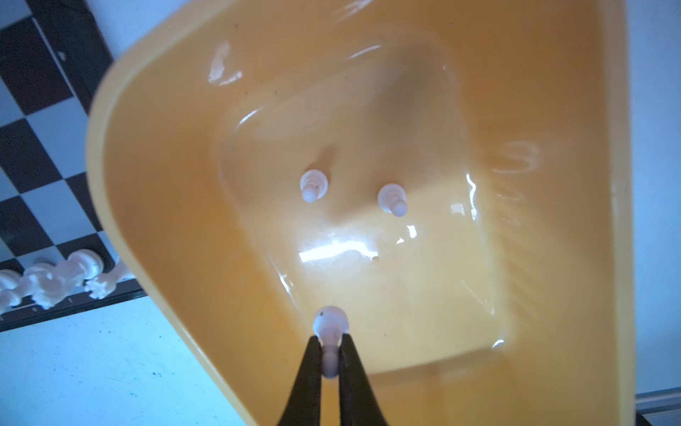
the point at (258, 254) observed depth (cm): 15.2
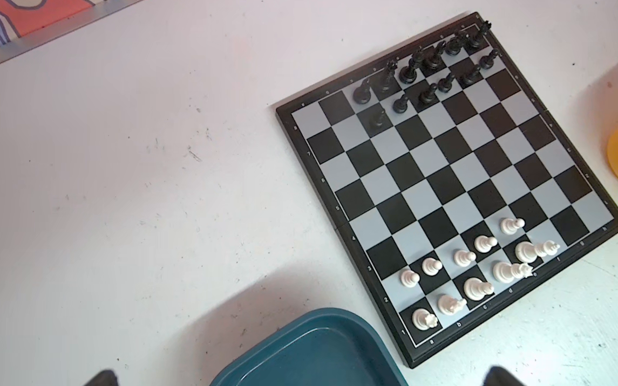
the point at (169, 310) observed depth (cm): 36.0
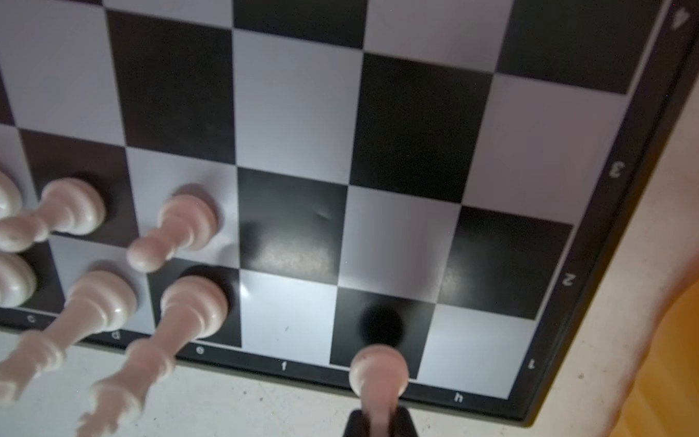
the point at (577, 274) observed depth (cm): 9.6
